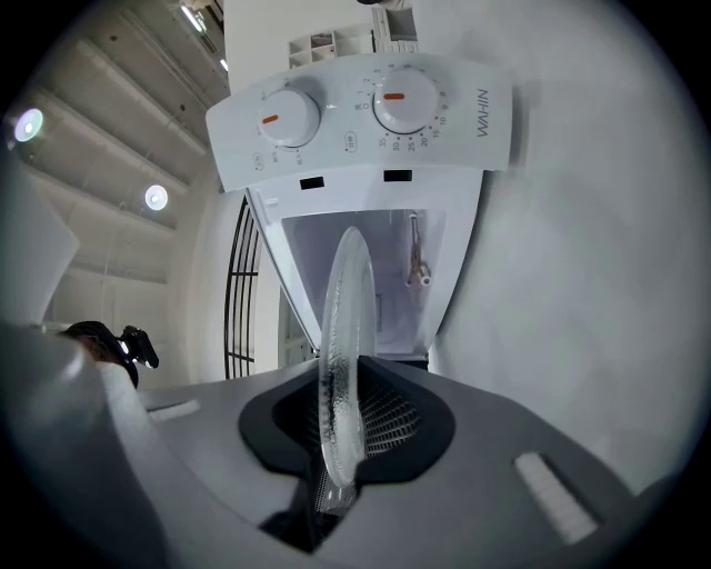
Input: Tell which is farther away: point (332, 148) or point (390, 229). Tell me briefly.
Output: Comparing how far point (332, 148) and point (390, 229) are from the camera, the farther is point (390, 229).
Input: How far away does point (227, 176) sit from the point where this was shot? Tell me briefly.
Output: From the viewpoint of this photo, point (227, 176) is 11.4 cm away.
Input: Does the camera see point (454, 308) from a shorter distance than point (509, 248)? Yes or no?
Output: no
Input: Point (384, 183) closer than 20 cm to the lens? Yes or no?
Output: yes
